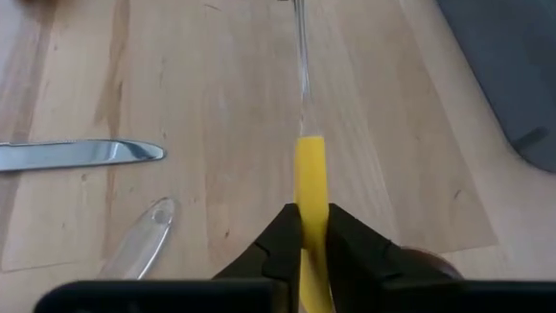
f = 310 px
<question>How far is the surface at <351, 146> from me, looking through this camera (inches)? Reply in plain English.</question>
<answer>The surface at <351, 146> lies at roughly 6.7 in from the camera.</answer>
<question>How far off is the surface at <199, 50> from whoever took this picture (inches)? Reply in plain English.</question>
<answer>Relative to the camera, the surface at <199, 50> sits at a depth of 7.8 in.</answer>
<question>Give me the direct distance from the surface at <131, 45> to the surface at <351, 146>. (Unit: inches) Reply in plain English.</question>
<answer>The surface at <351, 146> lies at a distance from the surface at <131, 45> of about 5.9 in.</answer>
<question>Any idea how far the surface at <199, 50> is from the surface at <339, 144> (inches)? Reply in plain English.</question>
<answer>The straight-line distance between the surface at <199, 50> and the surface at <339, 144> is 4.2 in.</answer>
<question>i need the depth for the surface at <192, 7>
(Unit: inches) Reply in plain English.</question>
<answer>Seen from the camera, the surface at <192, 7> lies at a depth of 8.4 in.</answer>
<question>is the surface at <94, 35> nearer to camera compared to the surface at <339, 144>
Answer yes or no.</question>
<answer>No</answer>
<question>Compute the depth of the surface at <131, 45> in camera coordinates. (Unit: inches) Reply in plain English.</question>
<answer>From the look of it, the surface at <131, 45> is 7.8 in from the camera.</answer>
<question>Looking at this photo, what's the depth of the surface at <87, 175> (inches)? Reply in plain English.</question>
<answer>The range from the camera to the surface at <87, 175> is 6.3 in.</answer>
